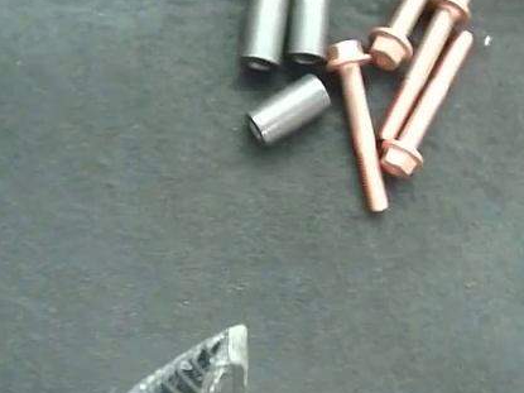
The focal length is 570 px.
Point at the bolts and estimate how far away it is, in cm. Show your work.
Position in the image: (361, 126)
Edge pixels: (345, 40), (366, 204)
Size in pixels = √((366 - 345)² + (204 - 40)²) = 165 px
Actual size ≈ 7.3 cm
Distance = focal length × actual size / size in pixels = 570 × 7.3 / 165 = 25.2 cm
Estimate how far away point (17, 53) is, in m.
0.24
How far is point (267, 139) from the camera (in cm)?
24.7
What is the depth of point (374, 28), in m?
0.25
